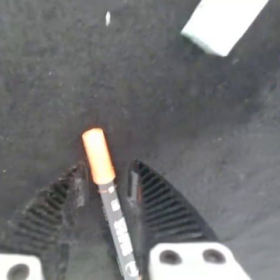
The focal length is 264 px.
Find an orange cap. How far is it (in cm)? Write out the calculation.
Pixel: (97, 154)
Edges: (91, 129), (106, 183)
Size in pixels = √((106 − 91)² + (183 − 129)²) = 56 px
Real size ≈ 2.8 cm
Depth = focal length × real size ÷ size in pixels = 264 × 2.8 ÷ 56 = 13.2 cm
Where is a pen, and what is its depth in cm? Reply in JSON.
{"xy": [115, 222], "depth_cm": 13.6}
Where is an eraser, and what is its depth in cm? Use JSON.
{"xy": [224, 24], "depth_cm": 9.8}
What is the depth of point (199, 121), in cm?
13.4
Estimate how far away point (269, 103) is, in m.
0.135
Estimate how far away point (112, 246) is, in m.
0.155
